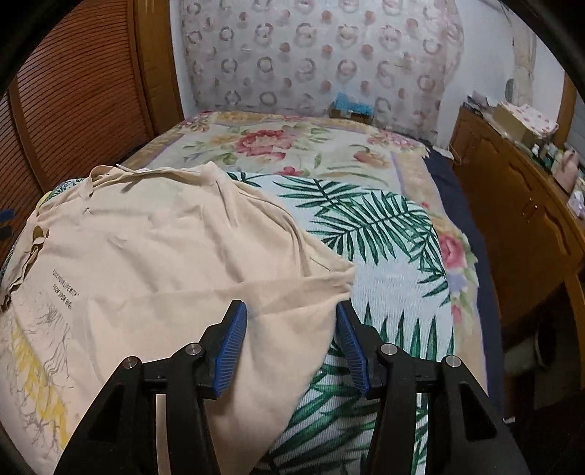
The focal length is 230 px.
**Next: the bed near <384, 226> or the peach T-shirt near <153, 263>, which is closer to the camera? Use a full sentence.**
Of the two, the bed near <384, 226> and the peach T-shirt near <153, 263>, the one nearest the camera is the peach T-shirt.

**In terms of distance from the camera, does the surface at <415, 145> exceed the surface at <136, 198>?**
Yes

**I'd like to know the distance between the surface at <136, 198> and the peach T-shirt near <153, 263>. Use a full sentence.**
From the surface at <136, 198> to the peach T-shirt near <153, 263> it is 96 millimeters.

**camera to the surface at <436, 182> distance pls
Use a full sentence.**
From where the picture was taken, the surface at <436, 182> is about 734 millimeters away.

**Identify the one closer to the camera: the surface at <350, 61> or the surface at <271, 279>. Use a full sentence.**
Weighing the surface at <350, 61> against the surface at <271, 279> for camera distance, the nearer is the surface at <271, 279>.

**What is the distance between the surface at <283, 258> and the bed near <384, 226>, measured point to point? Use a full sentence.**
In the real scene, the surface at <283, 258> and the bed near <384, 226> are separated by 96 millimeters, point to point.

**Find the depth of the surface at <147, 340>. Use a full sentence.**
The surface at <147, 340> lies at roughly 113 millimeters from the camera.

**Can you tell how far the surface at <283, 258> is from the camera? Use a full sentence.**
The distance from the camera to the surface at <283, 258> is 143 millimeters.

